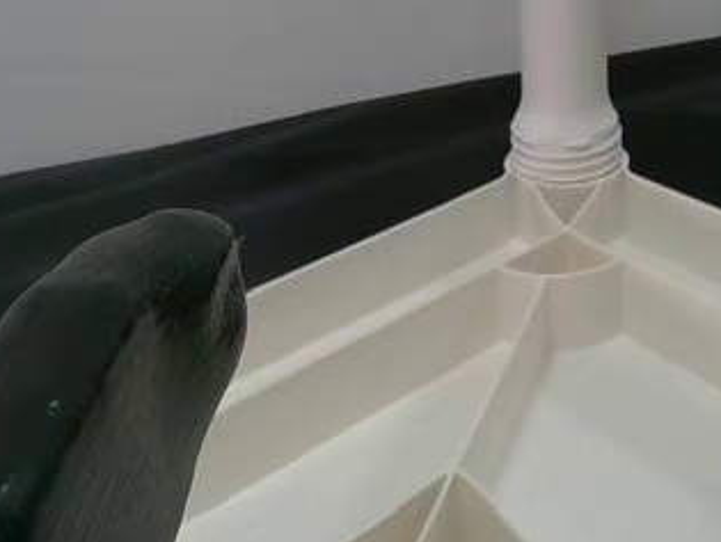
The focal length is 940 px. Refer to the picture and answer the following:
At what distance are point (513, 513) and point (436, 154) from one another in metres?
0.267

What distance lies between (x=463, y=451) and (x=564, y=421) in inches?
2.26

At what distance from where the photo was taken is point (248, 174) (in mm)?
521

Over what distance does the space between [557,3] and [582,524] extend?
0.209 metres

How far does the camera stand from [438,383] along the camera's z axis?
1.072 feet

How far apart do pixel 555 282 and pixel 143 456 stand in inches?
10.67

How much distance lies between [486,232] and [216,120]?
250 mm

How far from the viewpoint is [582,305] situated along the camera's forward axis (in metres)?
0.338

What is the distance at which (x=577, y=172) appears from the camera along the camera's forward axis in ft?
1.234

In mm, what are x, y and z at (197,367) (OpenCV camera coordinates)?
(-15, 9, 91)

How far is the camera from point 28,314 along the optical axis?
7.5 cm

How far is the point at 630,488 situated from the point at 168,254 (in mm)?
233

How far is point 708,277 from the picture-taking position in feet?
1.148

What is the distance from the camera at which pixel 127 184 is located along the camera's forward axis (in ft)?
1.740

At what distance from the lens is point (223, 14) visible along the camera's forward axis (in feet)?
1.802

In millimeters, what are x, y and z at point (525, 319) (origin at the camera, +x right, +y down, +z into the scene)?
(57, 16, 318)

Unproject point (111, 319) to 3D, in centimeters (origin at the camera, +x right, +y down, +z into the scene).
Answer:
(-1.9, 0.3, 7.3)

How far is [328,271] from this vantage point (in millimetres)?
340
